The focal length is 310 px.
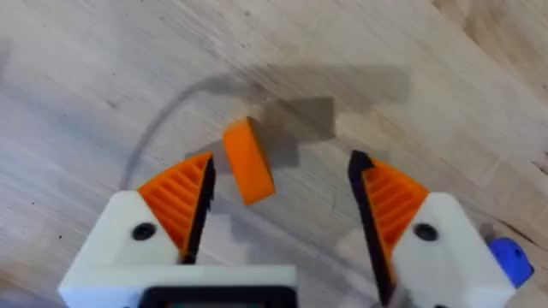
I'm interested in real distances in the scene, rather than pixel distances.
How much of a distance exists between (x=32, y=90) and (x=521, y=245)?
1.496 feet

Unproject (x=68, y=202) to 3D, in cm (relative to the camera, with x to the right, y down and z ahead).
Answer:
(-17.2, 4.4, 25.7)

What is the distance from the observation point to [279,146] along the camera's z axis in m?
0.265

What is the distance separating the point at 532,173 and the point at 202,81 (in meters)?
0.312

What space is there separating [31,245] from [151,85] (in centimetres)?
17.1

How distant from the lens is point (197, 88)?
0.248 m

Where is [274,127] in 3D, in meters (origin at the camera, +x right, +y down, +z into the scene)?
(-0.003, -0.019, 0.260)

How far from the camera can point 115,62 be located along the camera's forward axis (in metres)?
0.238

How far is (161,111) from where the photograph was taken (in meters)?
0.249

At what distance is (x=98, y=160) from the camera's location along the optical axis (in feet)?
0.828

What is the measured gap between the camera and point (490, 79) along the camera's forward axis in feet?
0.885

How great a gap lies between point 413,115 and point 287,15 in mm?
135

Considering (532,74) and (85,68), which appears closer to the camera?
(85,68)

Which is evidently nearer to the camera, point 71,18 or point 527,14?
point 71,18

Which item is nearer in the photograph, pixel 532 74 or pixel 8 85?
pixel 8 85

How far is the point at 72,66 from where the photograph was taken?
0.772 ft

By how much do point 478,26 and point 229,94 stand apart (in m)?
0.212

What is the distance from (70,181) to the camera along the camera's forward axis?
254 millimetres

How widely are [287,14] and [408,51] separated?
105 mm

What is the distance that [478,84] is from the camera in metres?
0.270

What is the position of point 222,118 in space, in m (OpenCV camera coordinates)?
(-0.045, -0.025, 0.255)
